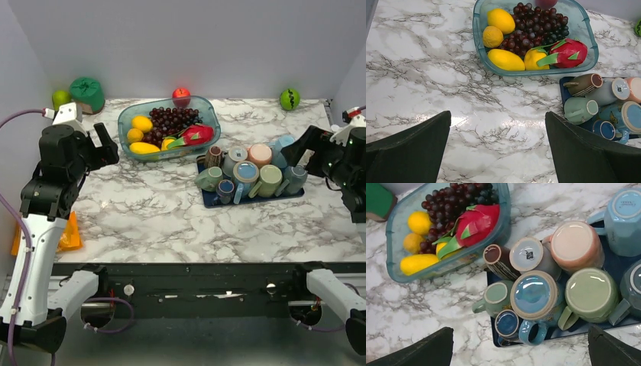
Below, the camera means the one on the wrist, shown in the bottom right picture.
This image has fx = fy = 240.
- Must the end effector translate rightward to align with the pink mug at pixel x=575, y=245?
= yes
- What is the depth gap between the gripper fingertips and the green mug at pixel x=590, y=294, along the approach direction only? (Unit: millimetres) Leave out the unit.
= 164
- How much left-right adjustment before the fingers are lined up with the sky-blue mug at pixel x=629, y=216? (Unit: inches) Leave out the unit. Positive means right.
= 6.1
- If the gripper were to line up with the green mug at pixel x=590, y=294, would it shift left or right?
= right
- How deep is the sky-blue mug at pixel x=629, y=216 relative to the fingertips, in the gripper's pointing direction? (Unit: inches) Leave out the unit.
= 9.2
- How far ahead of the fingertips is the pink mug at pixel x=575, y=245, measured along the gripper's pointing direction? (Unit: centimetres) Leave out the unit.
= 24.3
